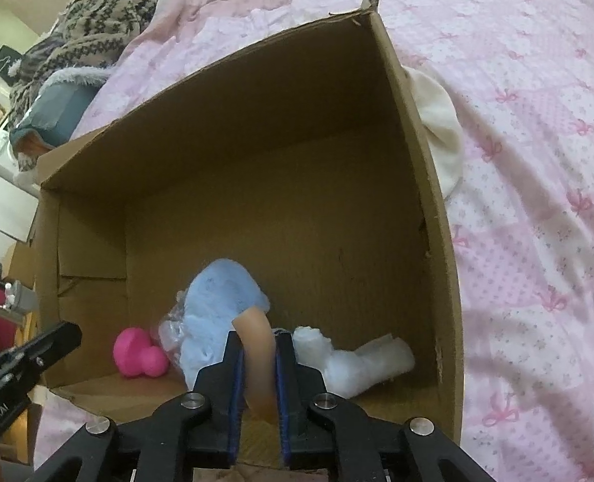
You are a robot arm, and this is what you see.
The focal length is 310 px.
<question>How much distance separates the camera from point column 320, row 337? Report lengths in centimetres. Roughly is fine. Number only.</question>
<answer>15</answer>
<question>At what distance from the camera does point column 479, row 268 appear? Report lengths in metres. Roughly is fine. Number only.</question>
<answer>0.19</answer>
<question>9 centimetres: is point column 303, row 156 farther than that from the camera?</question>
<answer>Yes</answer>
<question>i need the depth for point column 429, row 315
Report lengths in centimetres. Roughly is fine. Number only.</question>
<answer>17</answer>
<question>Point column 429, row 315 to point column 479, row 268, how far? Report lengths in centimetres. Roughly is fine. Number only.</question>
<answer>6</answer>
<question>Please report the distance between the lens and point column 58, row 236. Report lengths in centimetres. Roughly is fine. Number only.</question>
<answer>21</answer>
